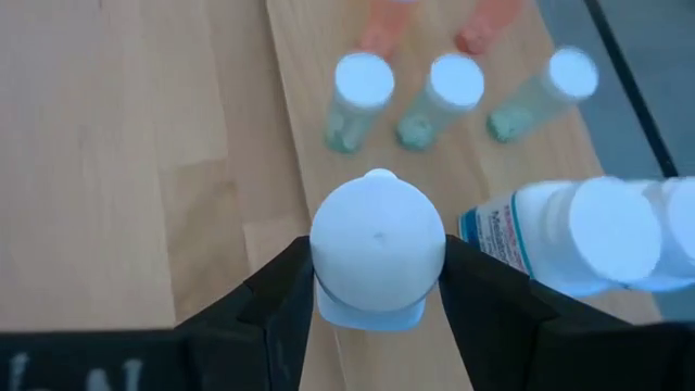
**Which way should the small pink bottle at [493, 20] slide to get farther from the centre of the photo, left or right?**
right

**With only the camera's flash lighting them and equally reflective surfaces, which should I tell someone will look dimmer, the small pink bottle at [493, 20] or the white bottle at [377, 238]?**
the small pink bottle

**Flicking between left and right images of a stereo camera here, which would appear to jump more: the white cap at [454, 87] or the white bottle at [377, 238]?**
the white bottle

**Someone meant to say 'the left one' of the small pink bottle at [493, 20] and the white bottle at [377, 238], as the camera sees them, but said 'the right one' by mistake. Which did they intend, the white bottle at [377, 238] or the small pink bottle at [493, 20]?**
the white bottle

